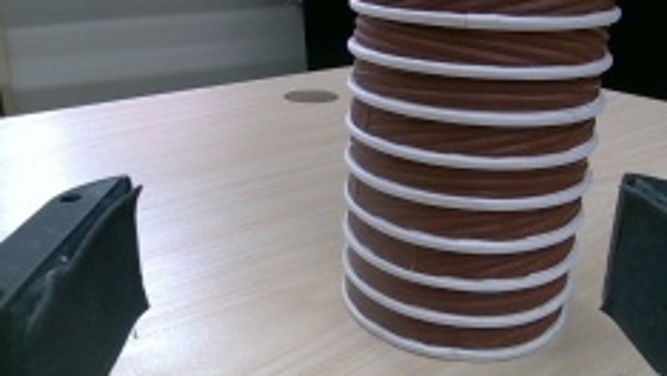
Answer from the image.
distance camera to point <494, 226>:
7.7 inches
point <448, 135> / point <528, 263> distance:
2.1 inches
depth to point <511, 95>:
7.1 inches
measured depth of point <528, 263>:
8.1 inches
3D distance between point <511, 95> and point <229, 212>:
7.1 inches
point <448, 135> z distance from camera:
7.4 inches
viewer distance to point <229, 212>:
12.7 inches
